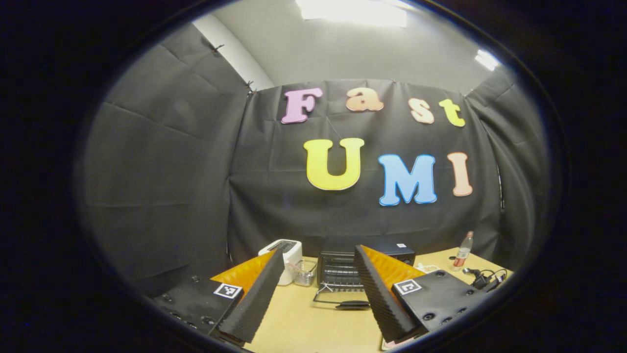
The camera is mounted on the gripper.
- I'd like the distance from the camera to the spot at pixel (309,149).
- I'd estimate 91.5 centimetres.
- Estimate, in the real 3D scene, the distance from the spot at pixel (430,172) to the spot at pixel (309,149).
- Somewhere around 75.7 centimetres.
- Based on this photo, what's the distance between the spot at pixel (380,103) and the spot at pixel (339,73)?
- Looks like 157.9 centimetres.
